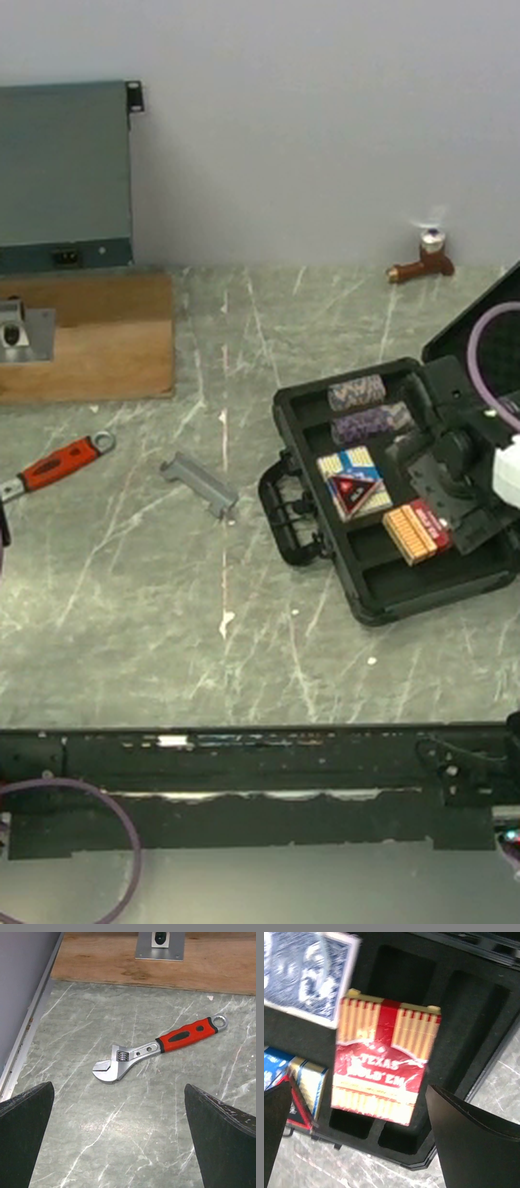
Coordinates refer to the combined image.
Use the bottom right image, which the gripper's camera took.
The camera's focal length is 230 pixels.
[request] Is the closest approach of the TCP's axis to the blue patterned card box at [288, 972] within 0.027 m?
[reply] Nope.
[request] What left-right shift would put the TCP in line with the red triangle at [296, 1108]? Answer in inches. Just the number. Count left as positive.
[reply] 2.3
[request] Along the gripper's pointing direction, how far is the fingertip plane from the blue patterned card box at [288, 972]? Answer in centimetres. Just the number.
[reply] 6.8
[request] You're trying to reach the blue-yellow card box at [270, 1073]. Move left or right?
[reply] left
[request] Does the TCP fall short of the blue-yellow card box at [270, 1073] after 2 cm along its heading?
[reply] Yep.
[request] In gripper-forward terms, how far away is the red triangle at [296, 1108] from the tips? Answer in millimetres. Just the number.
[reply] 18
